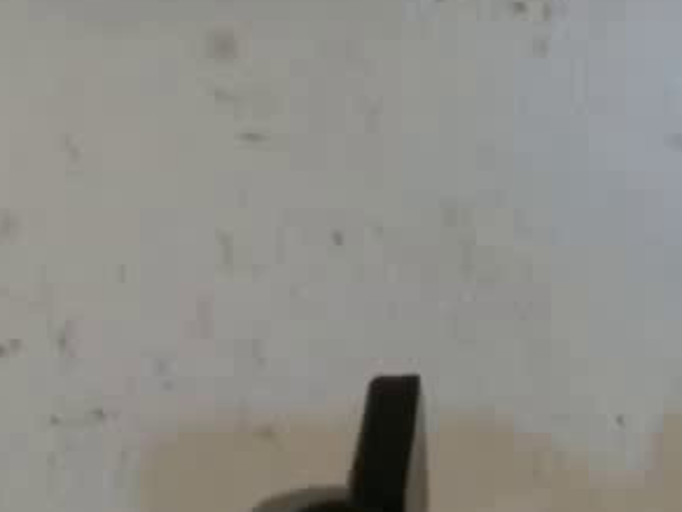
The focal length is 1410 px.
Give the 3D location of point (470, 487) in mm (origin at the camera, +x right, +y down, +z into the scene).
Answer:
(34, 61, 375)

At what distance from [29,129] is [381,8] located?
3.94 inches

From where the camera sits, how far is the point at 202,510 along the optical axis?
384 mm

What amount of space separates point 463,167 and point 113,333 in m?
0.103

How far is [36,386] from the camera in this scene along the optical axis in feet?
1.278

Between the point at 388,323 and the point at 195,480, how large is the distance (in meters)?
0.066

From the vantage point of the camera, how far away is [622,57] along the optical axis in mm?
367

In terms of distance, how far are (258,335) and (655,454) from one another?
4.31 inches

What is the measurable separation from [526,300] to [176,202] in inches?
3.83

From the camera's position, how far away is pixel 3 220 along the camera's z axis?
0.390 meters

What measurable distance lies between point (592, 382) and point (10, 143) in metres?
0.168

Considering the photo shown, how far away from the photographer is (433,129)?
1.228 ft

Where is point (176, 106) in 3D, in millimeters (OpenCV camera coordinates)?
(-44, -40, 384)

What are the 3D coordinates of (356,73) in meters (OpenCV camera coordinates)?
(0.004, -0.049, 0.377)

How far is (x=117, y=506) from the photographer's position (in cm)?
38.7

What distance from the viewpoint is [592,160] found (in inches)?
14.52

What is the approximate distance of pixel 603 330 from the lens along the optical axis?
369 millimetres

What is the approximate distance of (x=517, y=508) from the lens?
1.225ft
